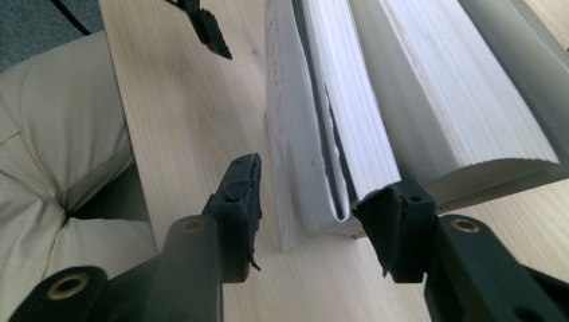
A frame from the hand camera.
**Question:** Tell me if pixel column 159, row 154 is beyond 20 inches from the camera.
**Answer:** No

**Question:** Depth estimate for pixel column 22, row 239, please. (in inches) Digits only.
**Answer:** 12.1

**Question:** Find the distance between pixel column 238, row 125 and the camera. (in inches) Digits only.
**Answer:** 11.8

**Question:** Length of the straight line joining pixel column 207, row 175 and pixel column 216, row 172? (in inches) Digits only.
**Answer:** 0.4

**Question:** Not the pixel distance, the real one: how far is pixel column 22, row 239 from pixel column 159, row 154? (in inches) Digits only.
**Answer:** 7.1

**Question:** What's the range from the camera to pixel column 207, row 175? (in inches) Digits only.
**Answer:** 11.1

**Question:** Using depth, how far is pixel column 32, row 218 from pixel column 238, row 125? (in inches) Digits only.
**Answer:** 10.0

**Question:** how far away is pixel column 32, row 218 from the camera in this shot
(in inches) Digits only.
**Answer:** 12.7

